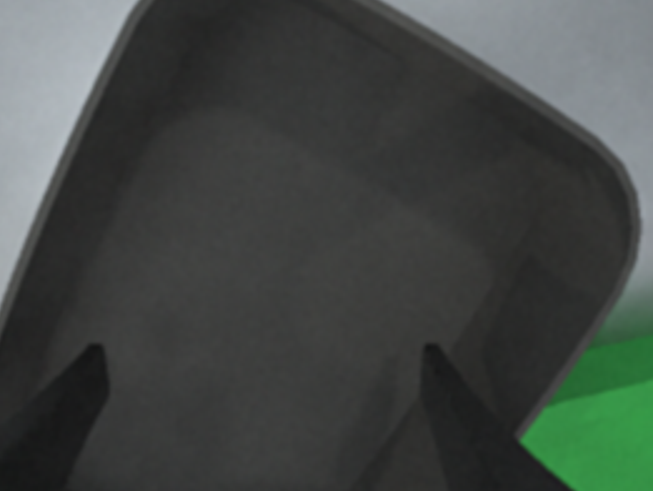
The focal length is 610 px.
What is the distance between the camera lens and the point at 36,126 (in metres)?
0.147

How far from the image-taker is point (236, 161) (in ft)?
0.487

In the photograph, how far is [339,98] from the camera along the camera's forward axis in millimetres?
145

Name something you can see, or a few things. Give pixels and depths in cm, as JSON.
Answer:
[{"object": "bin", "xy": [298, 264], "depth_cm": 15.6}]

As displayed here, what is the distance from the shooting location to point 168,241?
0.154 meters

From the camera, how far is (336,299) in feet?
0.521

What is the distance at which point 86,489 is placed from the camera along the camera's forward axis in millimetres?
175
